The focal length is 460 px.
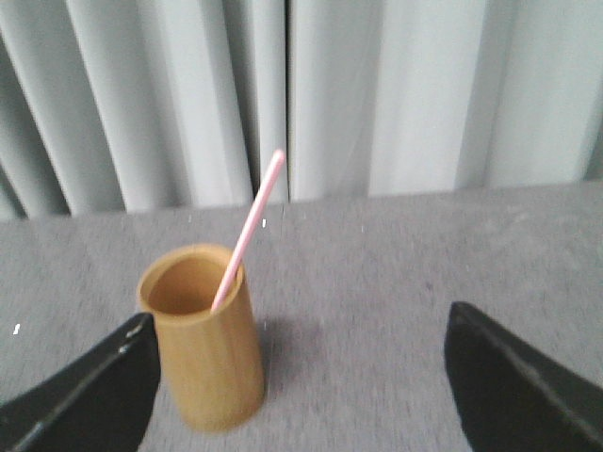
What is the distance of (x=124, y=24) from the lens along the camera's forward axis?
563 millimetres

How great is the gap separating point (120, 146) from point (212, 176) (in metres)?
0.13

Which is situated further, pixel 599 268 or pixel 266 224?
pixel 266 224

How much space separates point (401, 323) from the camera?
1.504 ft

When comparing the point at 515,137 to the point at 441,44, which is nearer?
the point at 441,44

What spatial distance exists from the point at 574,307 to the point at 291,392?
29.0 cm

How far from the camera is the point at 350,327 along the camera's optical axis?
0.46 m

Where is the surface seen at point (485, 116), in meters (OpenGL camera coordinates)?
(0.245, 0.130, -0.613)

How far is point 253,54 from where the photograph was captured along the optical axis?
1.843ft

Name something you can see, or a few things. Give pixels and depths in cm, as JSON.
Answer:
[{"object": "chopstick", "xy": [247, 233], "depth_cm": 34.0}, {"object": "bamboo cup", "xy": [200, 340], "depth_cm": 31.5}]

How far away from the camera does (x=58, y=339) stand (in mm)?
474

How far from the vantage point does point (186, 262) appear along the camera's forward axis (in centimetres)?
36.7

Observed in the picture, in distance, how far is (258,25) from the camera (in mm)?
538

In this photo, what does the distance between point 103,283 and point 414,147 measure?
0.44m

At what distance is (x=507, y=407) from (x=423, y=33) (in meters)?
0.55

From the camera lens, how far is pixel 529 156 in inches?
25.80

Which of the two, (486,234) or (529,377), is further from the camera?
(486,234)

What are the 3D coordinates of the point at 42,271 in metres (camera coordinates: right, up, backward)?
(-0.310, -0.069, -0.567)
